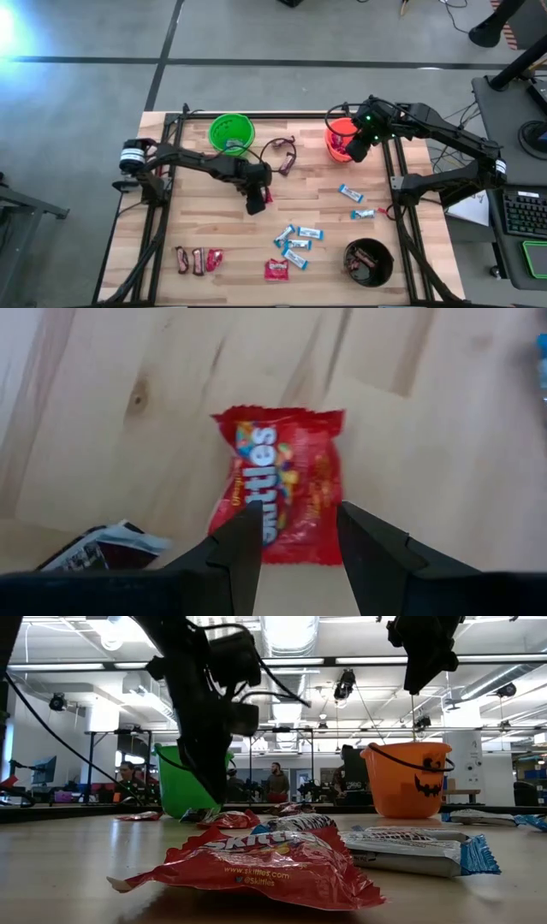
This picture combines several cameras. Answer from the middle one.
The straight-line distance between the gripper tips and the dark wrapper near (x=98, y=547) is 85 mm.
